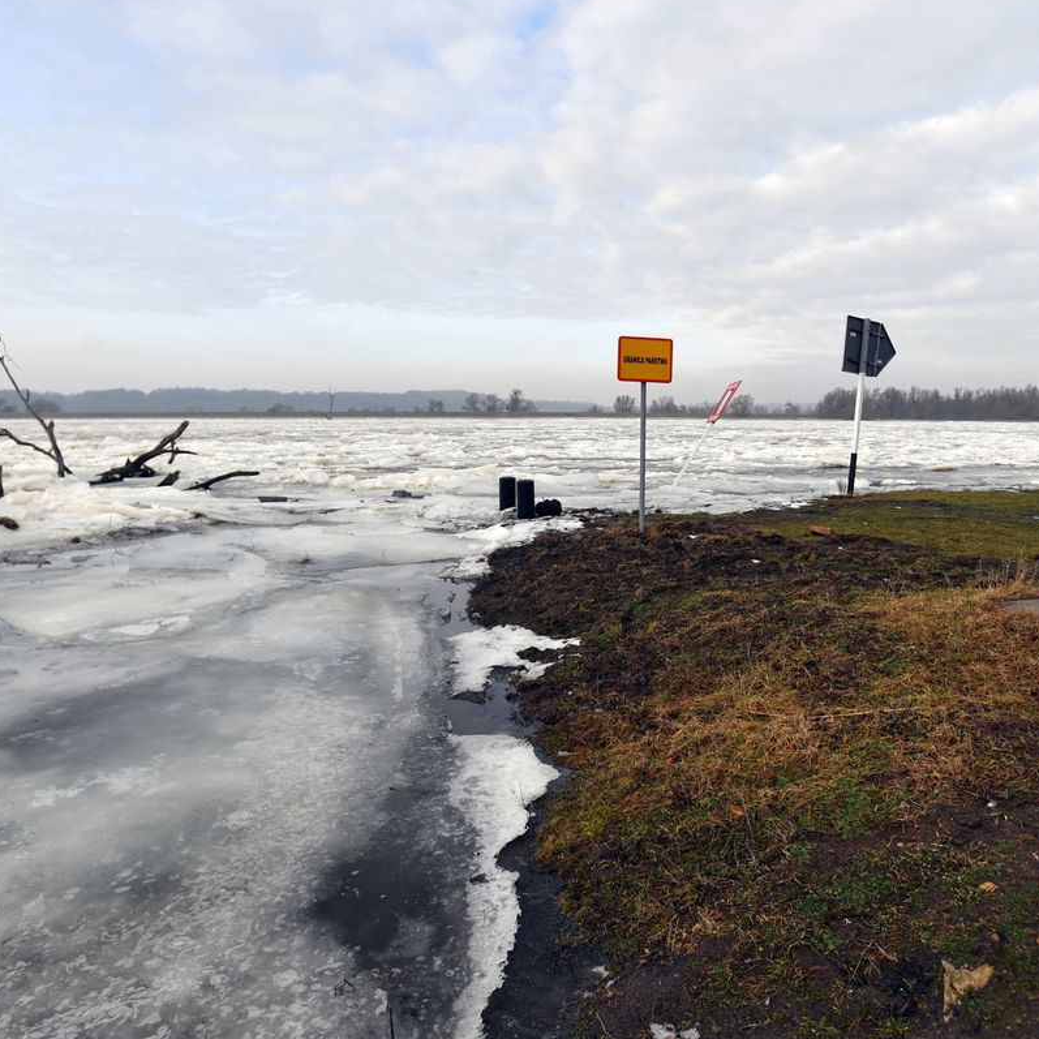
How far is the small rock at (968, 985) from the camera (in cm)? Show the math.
Edges: (945, 961), (945, 1021)
True size ≈ 17.0 cm
Apparent size = 1021 - 961 = 60 px
Focal length ≈ 800 px
Distance = focal length × true size / apparent size = 800 × 17.0 / 60 = 226.7 cm
